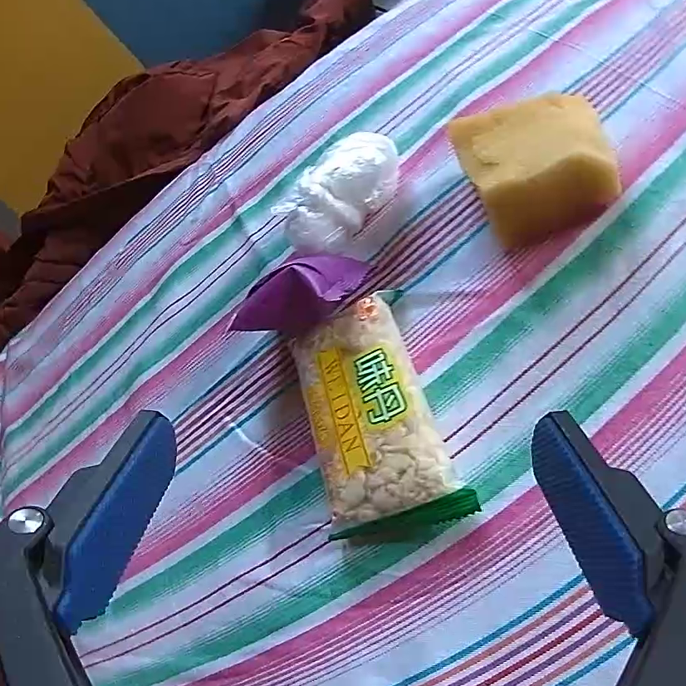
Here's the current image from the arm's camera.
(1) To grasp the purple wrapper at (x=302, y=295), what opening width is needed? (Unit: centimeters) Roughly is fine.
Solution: 3 cm
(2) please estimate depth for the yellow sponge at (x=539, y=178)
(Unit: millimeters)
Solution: 200 mm
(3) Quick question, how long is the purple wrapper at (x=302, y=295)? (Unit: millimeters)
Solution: 60 mm
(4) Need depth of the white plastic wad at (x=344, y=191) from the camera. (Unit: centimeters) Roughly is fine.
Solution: 25 cm
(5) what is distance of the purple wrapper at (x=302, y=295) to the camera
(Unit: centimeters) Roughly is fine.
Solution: 23 cm
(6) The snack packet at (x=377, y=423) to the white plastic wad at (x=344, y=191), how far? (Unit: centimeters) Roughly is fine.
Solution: 12 cm
